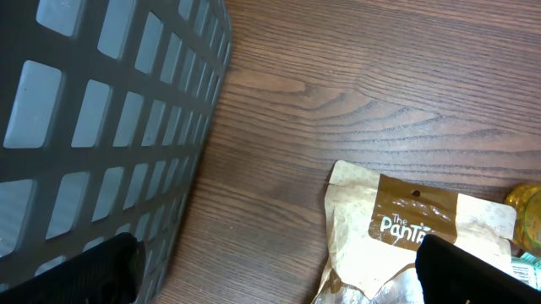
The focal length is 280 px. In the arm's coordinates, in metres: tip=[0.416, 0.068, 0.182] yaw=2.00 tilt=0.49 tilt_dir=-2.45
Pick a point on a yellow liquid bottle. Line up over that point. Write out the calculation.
Yellow liquid bottle: at (522, 198)
Going straight down, the gripper lands at: (296, 189)
Error right in the image ≈ 0.194 m
Error up in the image ≈ -0.002 m
Image right, in the arm's axes = (cos(yaw), sin(yaw)) = (cos(2.00), sin(2.00)) = (-0.416, 0.909)
Image up, in the arm's axes = (-sin(yaw), cos(yaw)) = (-0.909, -0.416)
Move = error right × image right + error up × image up = 0.194 × (-0.416, 0.909) + (-0.002) × (-0.909, -0.416) = (-0.079, 0.177) m
Target = tip + move = (0.416, 0.068) + (-0.079, 0.177) = (0.337, 0.245) m
Length of the move = √((-0.079)² + 0.177²) = 0.194 m
Lined up already (within 0.02 m)? 0.194 ≥ 0.02, so no
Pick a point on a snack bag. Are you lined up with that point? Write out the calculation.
Snack bag: at (384, 210)
Going straight down, the gripper lands at: (296, 189)
Error right in the image ≈ 0.078 m
Error up in the image ≈ -0.014 m
Image right, in the arm's axes = (cos(yaw), sin(yaw)) = (cos(2.00), sin(2.00)) = (-0.416, 0.909)
Image up, in the arm's axes = (-sin(yaw), cos(yaw)) = (-0.909, -0.416)
Move = error right × image right + error up × image up = 0.078 × (-0.416, 0.909) + (-0.014) × (-0.909, -0.416) = (-0.020, 0.077) m
Target = tip + move = (0.416, 0.068) + (-0.020, 0.077) = (0.396, 0.145) m
Length of the move = √((-0.020)² + 0.077²) = 0.080 m
Lined up (within 0.02 m)? 0.080 ≥ 0.02, so no
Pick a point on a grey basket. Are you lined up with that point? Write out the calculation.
Grey basket: at (115, 63)
Going straight down, the gripper lands at: (296, 189)
Error right in the image ≈ -0.066 m
Error up in the image ≈ 0.071 m
Image right, in the arm's axes = (cos(yaw), sin(yaw)) = (cos(2.00), sin(2.00)) = (-0.416, 0.909)
Image up, in the arm's axes = (-sin(yaw), cos(yaw)) = (-0.909, -0.416)
Move = error right × image right + error up × image up = -0.066 × (-0.416, 0.909) + 0.071 × (-0.909, -0.416) = (-0.037, -0.090) m
Target = tip + move = (0.416, 0.068) + (-0.037, -0.090) = (0.379, -0.022) m
Length of the move = √((-0.037)² + (-0.090)²) = 0.097 m
Lined up (within 0.02 m)? 0.097 ≥ 0.02, so no
